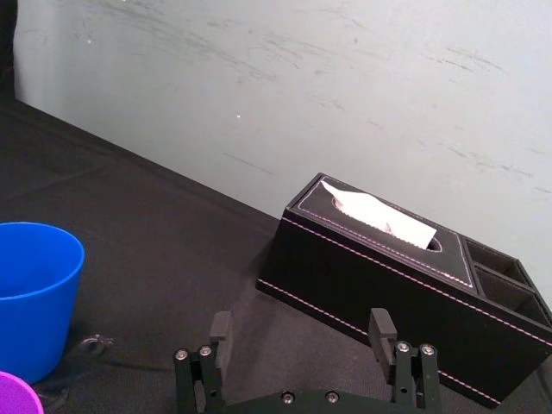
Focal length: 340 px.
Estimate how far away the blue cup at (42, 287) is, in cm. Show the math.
True size ≈ 9.2 cm
Opposite edges: (42, 224), (42, 378)
Size in pixels = 378 - 224 = 154 px
Distance = focal length · true size / size in pixels = 340 · 9.2 / 154 = 20.3 cm
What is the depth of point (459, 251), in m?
0.328
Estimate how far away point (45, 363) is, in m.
0.198
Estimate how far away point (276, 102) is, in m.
0.680
